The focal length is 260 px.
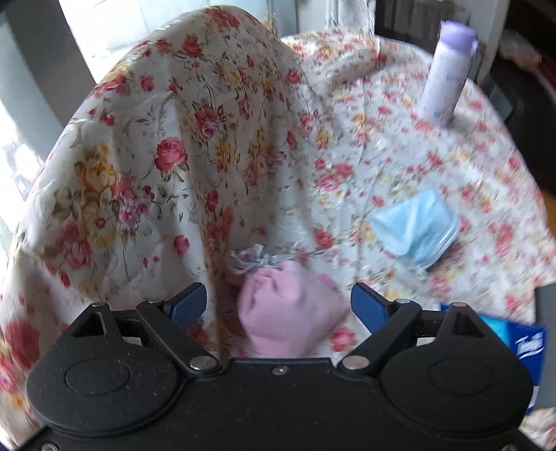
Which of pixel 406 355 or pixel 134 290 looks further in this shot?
pixel 134 290

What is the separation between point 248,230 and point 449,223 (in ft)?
0.659

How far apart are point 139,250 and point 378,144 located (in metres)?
0.323

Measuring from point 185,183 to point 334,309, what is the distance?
0.499ft

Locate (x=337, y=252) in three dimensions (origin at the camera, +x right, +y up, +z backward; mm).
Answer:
(59, -26, -263)

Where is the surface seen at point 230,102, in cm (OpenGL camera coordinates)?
(-4.5, 11.0, -20.9)

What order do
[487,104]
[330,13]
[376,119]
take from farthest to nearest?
[330,13] > [487,104] > [376,119]

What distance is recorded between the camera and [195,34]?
0.590 ft

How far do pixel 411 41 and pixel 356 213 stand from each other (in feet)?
2.286

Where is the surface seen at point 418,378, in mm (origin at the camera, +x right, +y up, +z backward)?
(34, -37, -49)

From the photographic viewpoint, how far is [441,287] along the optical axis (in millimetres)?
230

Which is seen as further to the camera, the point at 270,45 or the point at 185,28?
the point at 270,45

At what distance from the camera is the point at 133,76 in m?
0.136

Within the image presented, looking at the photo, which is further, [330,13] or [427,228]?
[330,13]

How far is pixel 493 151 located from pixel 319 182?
1.064 ft

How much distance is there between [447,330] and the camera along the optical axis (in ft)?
0.226

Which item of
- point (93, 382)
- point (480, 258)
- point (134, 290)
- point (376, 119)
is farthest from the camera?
point (376, 119)

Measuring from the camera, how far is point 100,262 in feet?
0.391

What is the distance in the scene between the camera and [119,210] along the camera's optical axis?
13.1 cm

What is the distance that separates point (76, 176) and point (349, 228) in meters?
0.252

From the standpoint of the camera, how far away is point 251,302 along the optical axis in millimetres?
201

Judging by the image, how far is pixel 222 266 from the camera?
212 mm

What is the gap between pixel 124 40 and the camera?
2058mm
